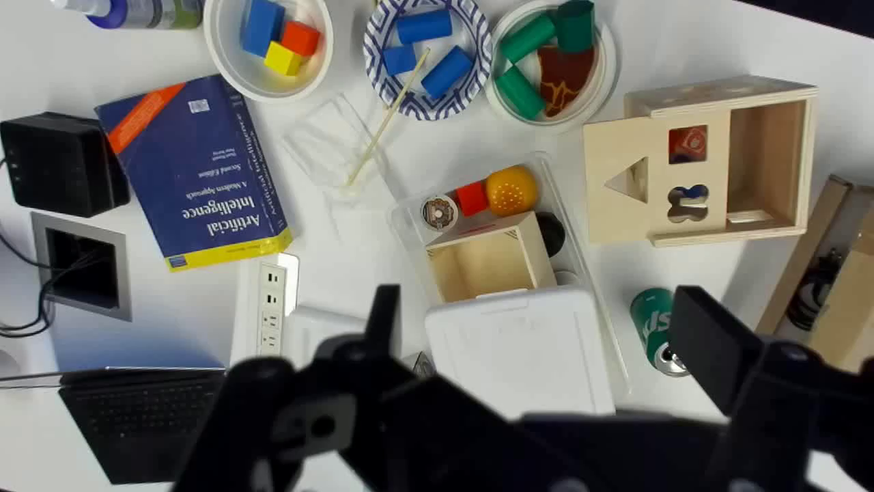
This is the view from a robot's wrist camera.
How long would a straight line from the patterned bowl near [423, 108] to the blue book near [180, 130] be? Approx. 31.5 centimeters
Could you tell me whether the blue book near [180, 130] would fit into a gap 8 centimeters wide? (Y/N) N
